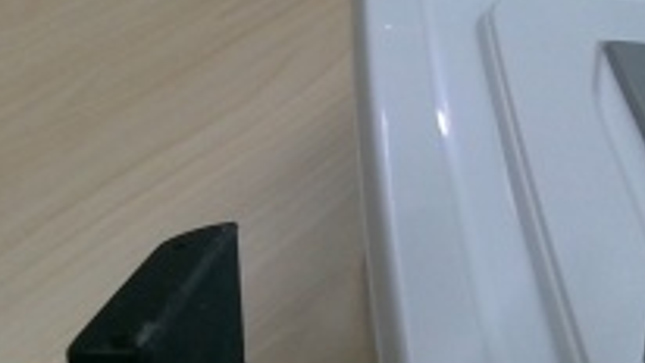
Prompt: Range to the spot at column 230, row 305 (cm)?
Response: about 9.6 centimeters

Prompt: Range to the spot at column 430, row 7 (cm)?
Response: about 21.1 centimeters

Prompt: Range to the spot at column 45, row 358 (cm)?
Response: about 25.7 centimeters

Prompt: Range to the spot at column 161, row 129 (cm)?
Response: about 34.0 centimeters

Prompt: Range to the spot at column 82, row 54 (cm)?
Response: about 37.0 centimeters

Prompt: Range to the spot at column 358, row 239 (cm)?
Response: about 30.6 centimeters

